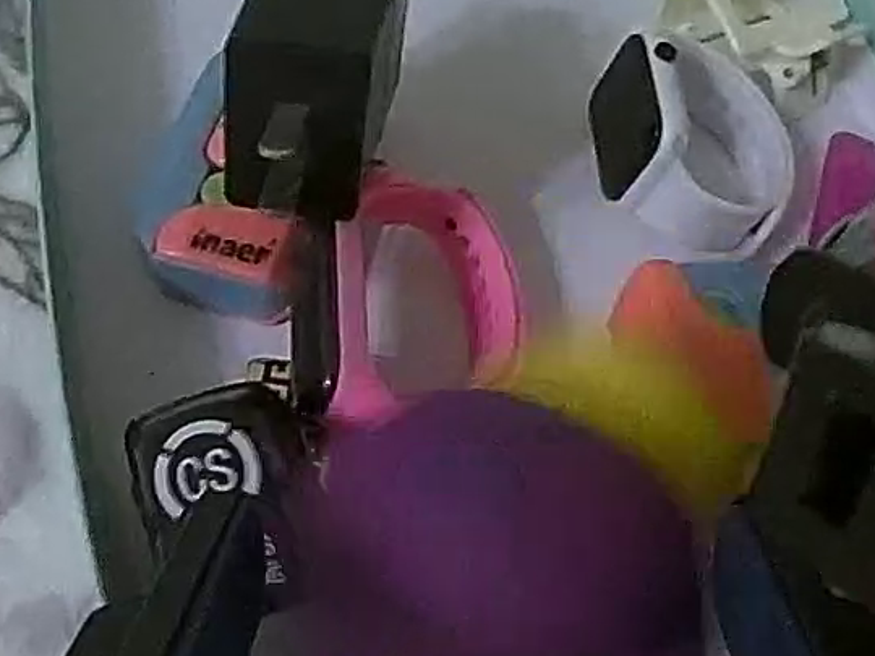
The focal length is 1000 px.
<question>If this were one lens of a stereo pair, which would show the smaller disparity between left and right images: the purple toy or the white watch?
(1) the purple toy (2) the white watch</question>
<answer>(2)</answer>
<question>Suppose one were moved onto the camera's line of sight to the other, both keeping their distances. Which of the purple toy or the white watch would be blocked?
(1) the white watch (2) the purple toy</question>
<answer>(1)</answer>
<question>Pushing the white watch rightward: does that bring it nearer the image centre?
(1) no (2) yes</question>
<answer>(1)</answer>
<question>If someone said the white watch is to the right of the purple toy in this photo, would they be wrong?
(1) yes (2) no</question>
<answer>(2)</answer>
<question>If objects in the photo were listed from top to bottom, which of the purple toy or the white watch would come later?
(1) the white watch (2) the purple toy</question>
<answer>(2)</answer>
